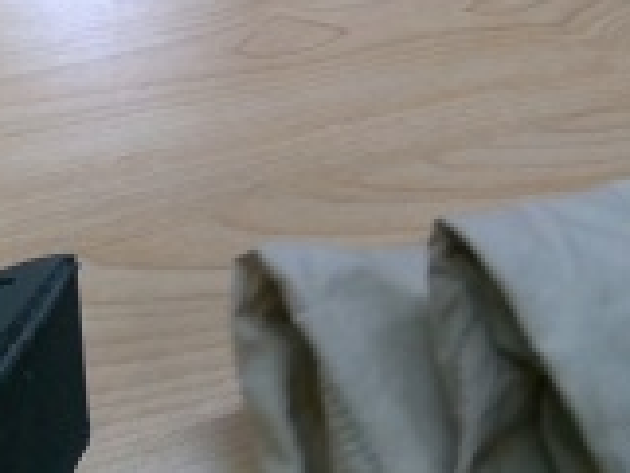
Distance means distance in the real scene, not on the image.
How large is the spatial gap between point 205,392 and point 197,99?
7.9 cm

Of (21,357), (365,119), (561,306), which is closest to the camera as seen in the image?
(21,357)

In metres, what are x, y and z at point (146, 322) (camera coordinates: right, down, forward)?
(-0.033, 0.017, 0.163)

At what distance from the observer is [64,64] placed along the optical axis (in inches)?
8.15

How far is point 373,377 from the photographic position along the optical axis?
122mm

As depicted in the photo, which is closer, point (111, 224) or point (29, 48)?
point (111, 224)

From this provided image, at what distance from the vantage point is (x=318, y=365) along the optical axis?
121 mm

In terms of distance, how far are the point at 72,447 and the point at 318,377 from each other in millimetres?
42

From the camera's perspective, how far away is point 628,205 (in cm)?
14.3

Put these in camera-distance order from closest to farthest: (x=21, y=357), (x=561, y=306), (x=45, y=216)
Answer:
(x=21, y=357) → (x=561, y=306) → (x=45, y=216)

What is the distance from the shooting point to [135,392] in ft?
0.504

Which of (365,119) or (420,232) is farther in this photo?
(365,119)

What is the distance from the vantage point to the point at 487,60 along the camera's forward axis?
0.747ft

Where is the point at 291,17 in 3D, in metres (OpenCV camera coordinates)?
(-0.006, -0.058, 0.229)

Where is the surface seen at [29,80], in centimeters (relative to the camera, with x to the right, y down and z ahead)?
(-6.8, -3.7, 20.2)

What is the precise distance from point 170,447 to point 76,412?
5.0 cm

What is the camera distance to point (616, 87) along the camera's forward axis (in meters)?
0.227

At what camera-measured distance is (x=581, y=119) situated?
0.711 feet

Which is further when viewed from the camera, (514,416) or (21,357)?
(514,416)

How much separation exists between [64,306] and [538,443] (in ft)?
0.240

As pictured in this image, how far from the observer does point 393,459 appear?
11.8cm

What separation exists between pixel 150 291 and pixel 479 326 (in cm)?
7.3

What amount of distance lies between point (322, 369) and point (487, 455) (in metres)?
0.028
